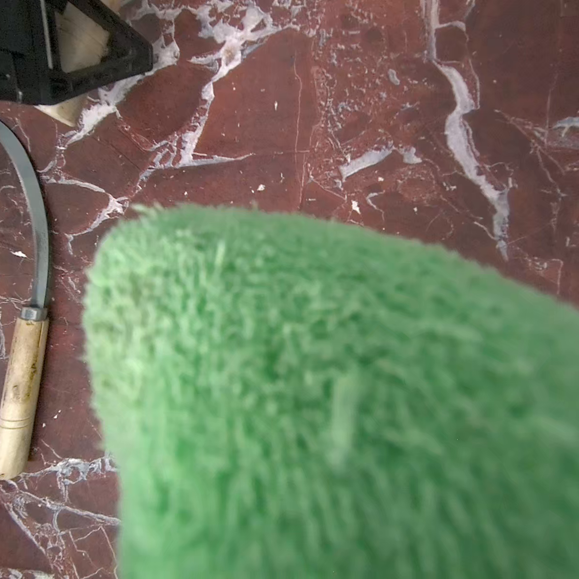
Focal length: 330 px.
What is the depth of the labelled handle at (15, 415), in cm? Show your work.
Actual size ≈ 12.7 cm
Opposite edges: (6, 479), (31, 319)
Size in the image = √((31 - 6)² + (479 - 319)²) = 162 px
Depth = focal length × actual size / size in the image = 330 × 12.7 / 162 = 25.9 cm
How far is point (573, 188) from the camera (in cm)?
18.6
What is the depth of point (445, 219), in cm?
20.2
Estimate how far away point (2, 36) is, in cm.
14.4
